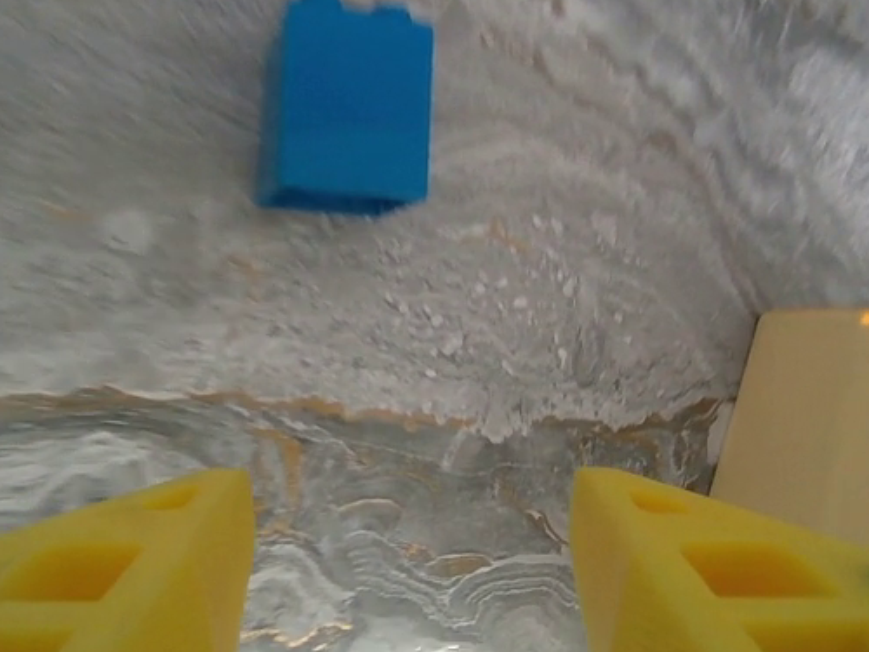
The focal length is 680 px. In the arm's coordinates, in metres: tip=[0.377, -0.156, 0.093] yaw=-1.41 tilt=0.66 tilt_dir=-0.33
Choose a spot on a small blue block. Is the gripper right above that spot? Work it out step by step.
Small blue block: at (346, 101)
Spot straight below the gripper: (305, 433)
Gap right in the picture ≈ 0.001 m
Gap up in the picture ≈ 0.070 m
Picture right, in the arm's axes = (cos(yaw), sin(yaw)) = (cos(-1.41), sin(-1.41)) = (0.160, -0.987)
Picture up, in the arm's axes = (-sin(yaw), cos(yaw)) = (0.987, 0.160)
Move = gap right · picture right + gap up · picture up = 0.001 · (0.160, -0.987) + 0.070 · (0.987, 0.160) = (0.069, 0.010) m
Target = tip + move = (0.377, -0.156) + (0.069, 0.010) = (0.446, -0.146) m
Length of the move = √(0.069² + 0.010²) = 0.070 m
Lined up (within 0.02 m)? 0.070 ≥ 0.02, so no
